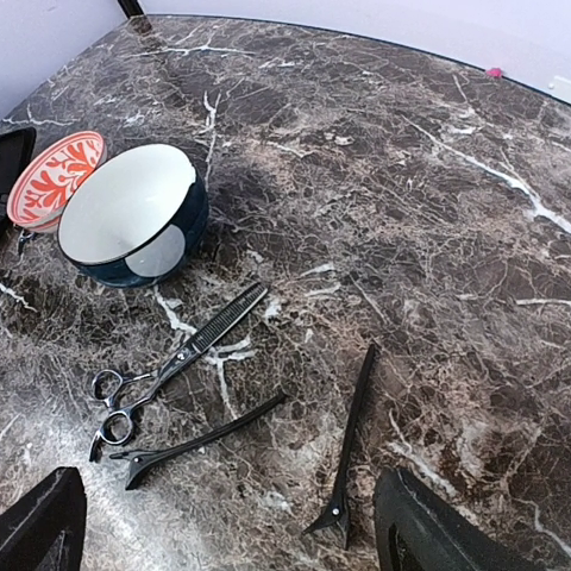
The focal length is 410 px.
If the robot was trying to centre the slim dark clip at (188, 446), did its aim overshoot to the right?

yes

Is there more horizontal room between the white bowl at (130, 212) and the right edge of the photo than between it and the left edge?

yes

